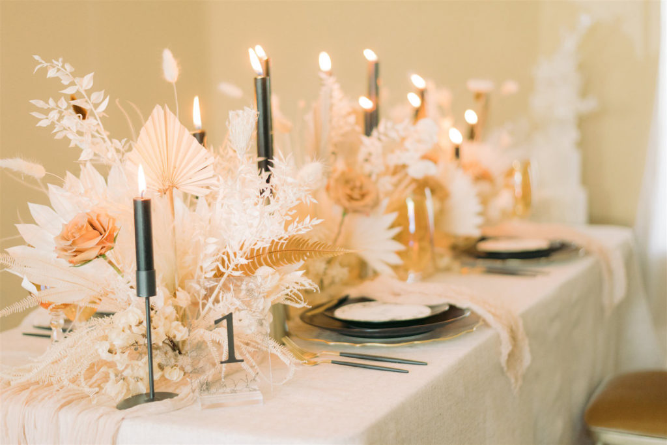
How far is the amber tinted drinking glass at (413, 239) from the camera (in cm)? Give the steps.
Opposite edges: (413, 191), (415, 281)
Real size ≈ 22.4 cm
Size in pixels = √((415 - 413)² + (281 - 191)²) = 90 px
Focal length ≈ 630 px
Depth = focal length × real size / size in pixels = 630 × 22.4 / 90 = 156.8 cm
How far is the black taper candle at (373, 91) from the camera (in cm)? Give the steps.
Opposite edges: (372, 60), (372, 131)
Real size ≈ 16.3 cm
Size in pixels = 131 - 60 = 71 px
Depth = focal length × real size / size in pixels = 630 × 16.3 / 71 = 144.6 cm
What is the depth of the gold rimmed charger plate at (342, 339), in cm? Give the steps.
Opposite edges: (289, 333), (478, 327)
Real size ≈ 32.8 cm
Size in pixels = √((478 - 289)² + (333 - 327)²) = 189 px
Depth = focal length × real size / size in pixels = 630 × 32.8 / 189 = 109.3 cm
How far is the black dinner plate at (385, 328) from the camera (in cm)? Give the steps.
Opposite edges: (305, 311), (453, 322)
Real size ≈ 25.5 cm
Size in pixels = √((453 - 305)² + (322 - 311)²) = 148 px
Depth = focal length × real size / size in pixels = 630 × 25.5 / 148 = 108.5 cm
